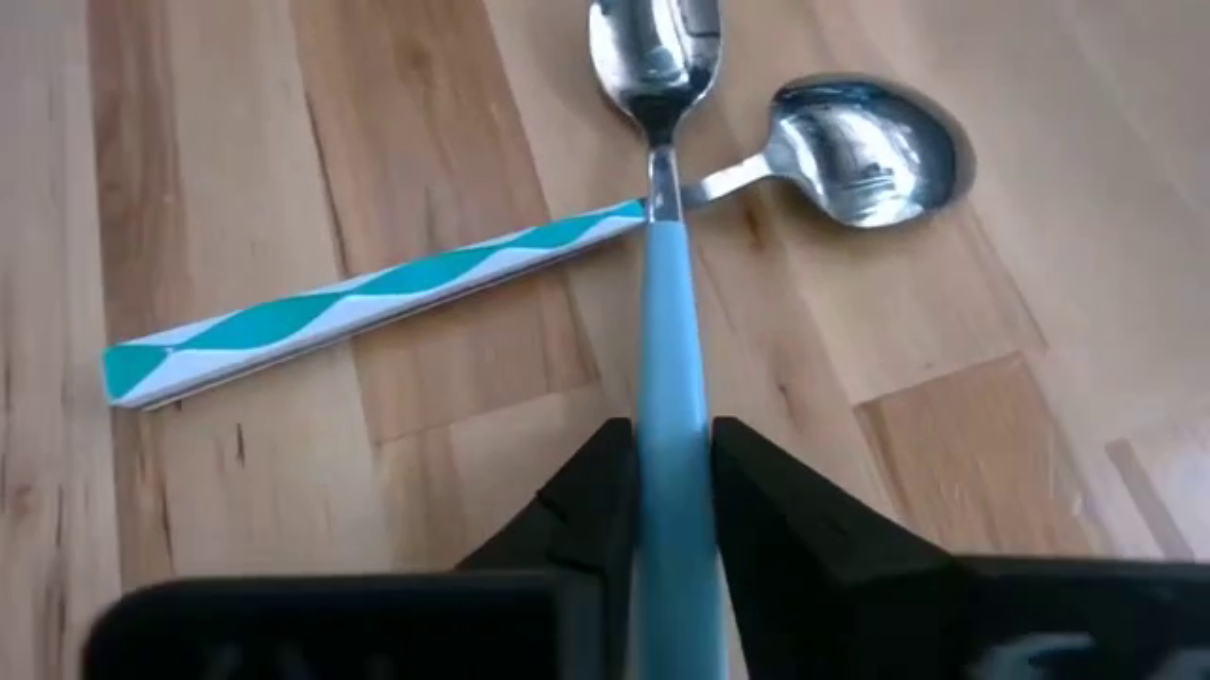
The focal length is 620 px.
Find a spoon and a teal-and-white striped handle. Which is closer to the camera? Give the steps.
Spoon: pixel (866, 144), depth ≈ 12.8 cm
Teal-and-white striped handle: pixel (165, 365), depth ≈ 10.6 cm
Comparison: 10.6 < 12.8
Answer: teal-and-white striped handle
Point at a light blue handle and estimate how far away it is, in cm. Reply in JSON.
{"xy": [683, 650], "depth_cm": 8.7}
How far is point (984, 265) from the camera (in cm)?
13.0
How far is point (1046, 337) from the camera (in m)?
0.126
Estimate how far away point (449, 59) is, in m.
0.140
